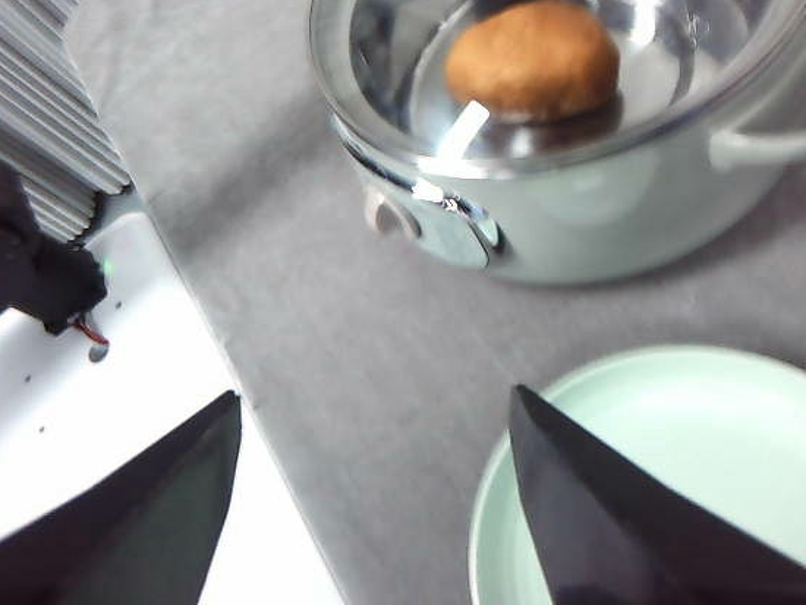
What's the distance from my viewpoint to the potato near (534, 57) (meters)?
Around 0.34 metres.
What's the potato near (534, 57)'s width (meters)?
Probably around 0.06 metres.
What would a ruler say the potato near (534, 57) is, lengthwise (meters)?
Probably 0.09 metres.
